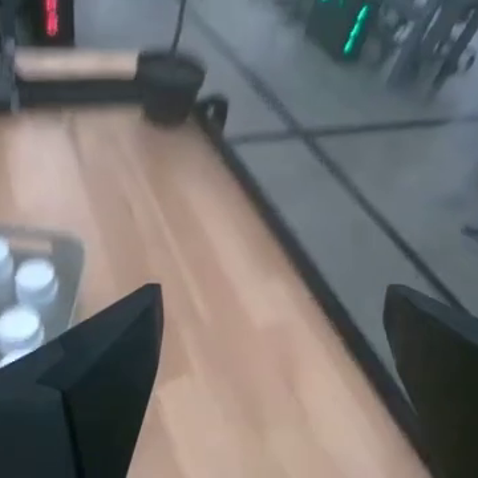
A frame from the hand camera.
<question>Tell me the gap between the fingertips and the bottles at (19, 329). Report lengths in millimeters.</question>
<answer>About 351 millimeters straight-line.</answer>
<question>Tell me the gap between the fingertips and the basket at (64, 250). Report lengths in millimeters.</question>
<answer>About 422 millimeters straight-line.</answer>
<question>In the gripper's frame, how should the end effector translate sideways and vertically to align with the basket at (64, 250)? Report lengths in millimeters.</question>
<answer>Go 195 millimeters left and 128 millimeters down.</answer>
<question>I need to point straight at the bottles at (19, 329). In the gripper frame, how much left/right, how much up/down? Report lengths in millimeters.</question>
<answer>It's 201 millimeters left and 160 millimeters down.</answer>
